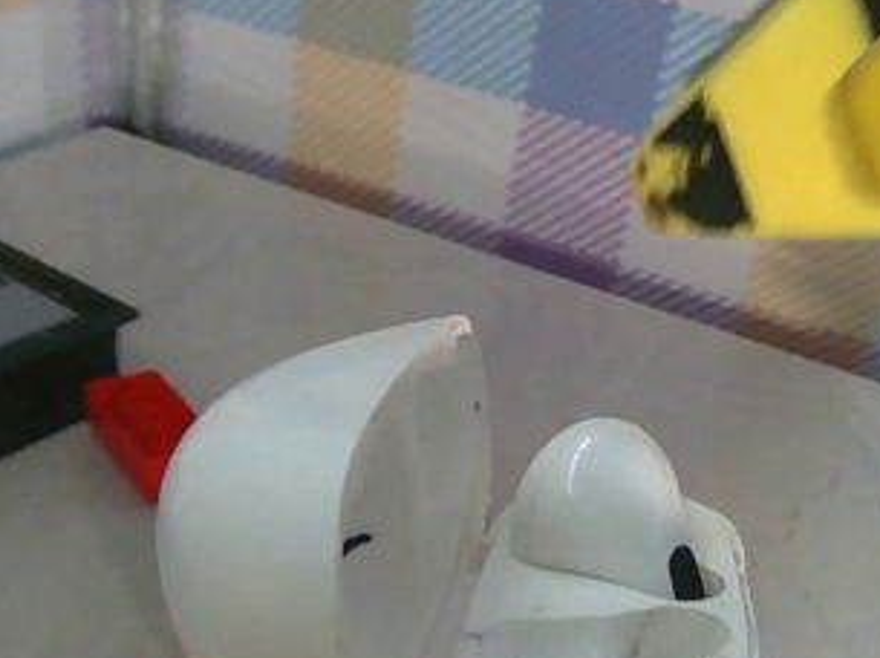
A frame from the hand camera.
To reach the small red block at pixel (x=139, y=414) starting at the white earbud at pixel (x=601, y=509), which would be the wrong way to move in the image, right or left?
right
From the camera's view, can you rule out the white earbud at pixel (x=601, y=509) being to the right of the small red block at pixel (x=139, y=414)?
no
